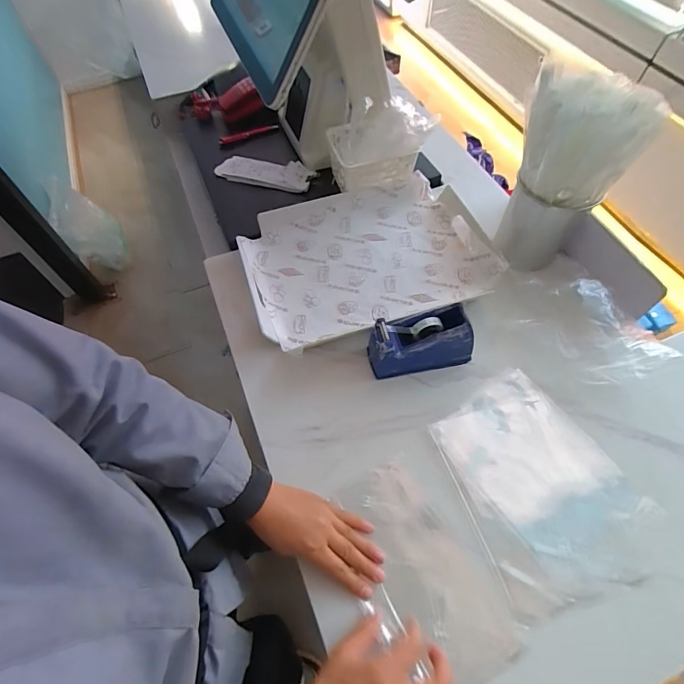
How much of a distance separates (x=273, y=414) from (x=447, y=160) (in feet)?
1.999

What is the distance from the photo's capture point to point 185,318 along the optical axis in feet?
5.439

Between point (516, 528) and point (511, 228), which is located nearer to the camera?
point (516, 528)

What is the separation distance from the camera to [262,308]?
0.591 m

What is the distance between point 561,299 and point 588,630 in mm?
396

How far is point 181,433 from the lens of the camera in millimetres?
383

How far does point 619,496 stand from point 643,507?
0.026m

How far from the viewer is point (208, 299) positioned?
1.675m

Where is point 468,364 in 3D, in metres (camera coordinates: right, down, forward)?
(0.178, 0.032, 0.573)

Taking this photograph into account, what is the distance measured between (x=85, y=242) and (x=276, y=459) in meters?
1.669

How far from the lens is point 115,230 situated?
5.739 ft

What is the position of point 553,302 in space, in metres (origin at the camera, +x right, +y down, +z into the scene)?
(0.301, -0.057, 0.584)

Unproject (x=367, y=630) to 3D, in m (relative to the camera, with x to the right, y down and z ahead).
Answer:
(0.025, 0.290, 0.397)

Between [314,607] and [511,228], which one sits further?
[511,228]

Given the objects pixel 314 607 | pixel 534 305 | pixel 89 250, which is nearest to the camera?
pixel 314 607

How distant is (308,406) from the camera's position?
1.761 ft

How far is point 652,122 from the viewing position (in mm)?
427

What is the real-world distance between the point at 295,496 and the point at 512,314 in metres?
0.401

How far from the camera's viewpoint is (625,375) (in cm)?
53.8

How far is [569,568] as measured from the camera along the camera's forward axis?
0.448 m

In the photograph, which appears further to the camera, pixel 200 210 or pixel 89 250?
pixel 89 250

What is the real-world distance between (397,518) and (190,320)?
1413mm

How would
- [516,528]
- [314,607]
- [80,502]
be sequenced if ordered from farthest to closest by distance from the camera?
[516,528] → [314,607] → [80,502]
